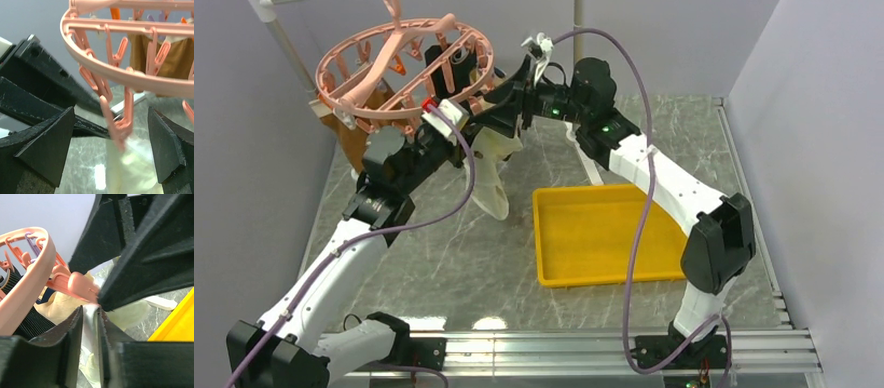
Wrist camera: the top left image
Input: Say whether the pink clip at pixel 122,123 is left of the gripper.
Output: No
